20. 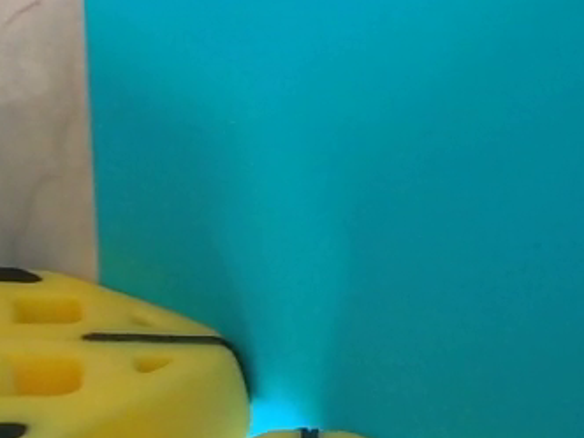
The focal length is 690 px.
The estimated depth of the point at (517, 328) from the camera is 7.6 centimeters.
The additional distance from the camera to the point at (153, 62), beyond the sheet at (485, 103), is 2.0 centimeters.
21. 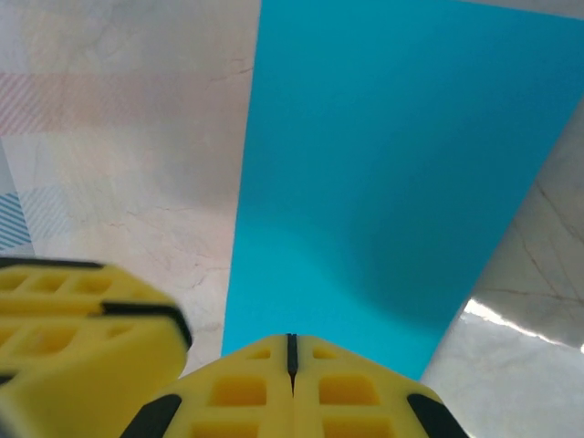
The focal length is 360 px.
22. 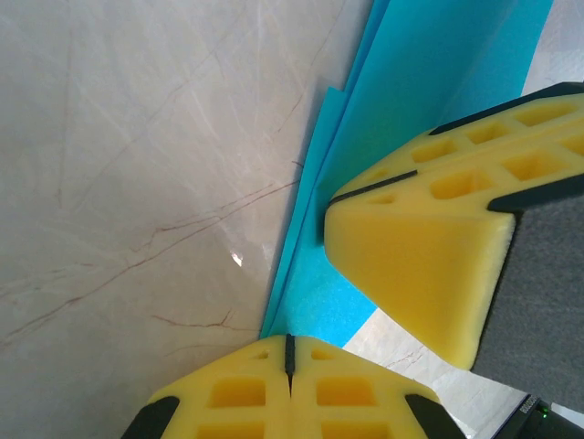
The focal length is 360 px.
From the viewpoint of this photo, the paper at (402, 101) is 9.2 centimeters away.
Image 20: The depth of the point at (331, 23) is 7.6 centimeters.
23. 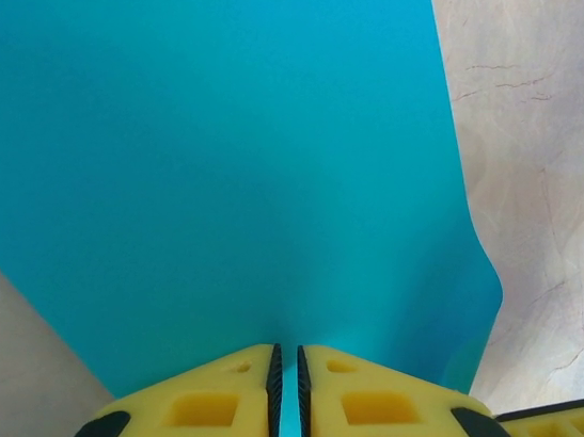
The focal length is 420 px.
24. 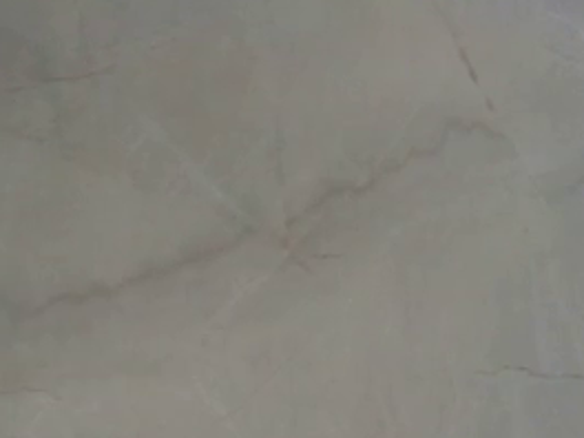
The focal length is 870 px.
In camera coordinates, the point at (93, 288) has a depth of 15.3 centimeters.
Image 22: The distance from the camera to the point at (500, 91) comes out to 12.5 centimeters.
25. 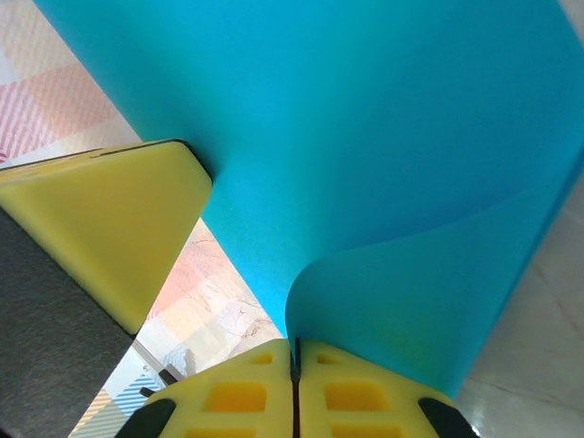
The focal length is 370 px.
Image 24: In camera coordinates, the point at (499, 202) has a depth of 22.3 centimeters.
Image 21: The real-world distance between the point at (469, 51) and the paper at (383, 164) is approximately 3.5 centimeters.
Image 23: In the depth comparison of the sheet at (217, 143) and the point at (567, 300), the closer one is the sheet at (217, 143).
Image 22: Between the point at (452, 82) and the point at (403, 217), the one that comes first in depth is the point at (403, 217).
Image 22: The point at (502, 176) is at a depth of 6.5 centimeters.
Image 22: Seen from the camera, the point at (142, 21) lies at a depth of 5.2 centimeters.
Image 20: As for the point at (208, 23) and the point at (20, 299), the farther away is the point at (20, 299).
